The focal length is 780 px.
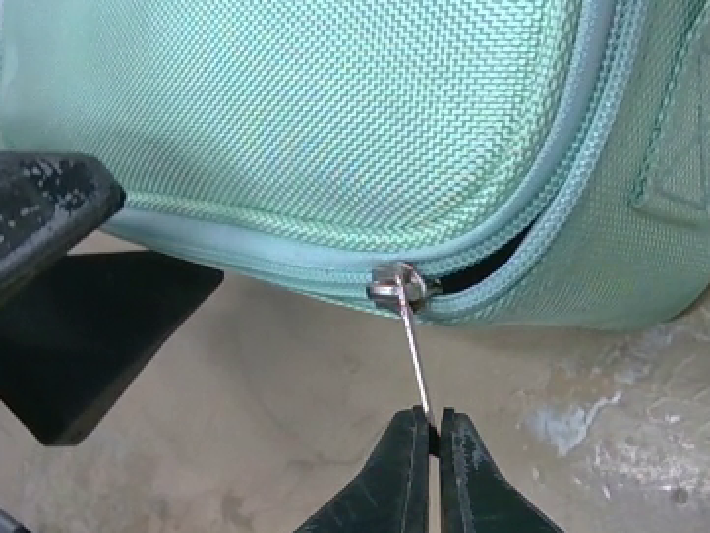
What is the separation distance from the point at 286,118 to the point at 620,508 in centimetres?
13.2

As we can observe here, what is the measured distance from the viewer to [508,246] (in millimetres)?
137

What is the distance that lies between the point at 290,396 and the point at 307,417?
1.3 cm

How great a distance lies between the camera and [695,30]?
0.414 ft

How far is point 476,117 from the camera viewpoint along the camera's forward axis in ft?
0.420

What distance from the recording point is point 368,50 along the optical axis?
142 millimetres

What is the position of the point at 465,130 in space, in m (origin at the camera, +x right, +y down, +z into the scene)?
(0.018, -0.022, 0.130)

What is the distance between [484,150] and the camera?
0.418 feet

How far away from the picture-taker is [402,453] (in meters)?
0.115

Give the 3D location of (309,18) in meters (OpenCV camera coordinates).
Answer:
(-0.008, -0.047, 0.153)

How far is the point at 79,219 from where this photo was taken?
0.165m

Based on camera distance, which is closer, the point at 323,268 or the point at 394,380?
the point at 323,268

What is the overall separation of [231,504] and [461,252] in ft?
0.730

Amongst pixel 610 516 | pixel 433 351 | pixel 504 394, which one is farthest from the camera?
pixel 433 351

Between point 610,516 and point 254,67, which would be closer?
point 254,67

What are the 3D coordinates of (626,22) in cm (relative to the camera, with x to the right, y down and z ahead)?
(4.2, -3.7, 11.8)

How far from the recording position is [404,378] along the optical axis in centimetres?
25.7

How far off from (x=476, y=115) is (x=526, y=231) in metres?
0.021

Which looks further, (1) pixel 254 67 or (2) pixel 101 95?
(2) pixel 101 95

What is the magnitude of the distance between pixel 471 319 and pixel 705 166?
0.186ft

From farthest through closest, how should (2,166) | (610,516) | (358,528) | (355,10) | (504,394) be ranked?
(504,394)
(610,516)
(2,166)
(355,10)
(358,528)

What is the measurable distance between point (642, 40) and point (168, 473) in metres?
0.298

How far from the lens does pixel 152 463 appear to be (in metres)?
0.366
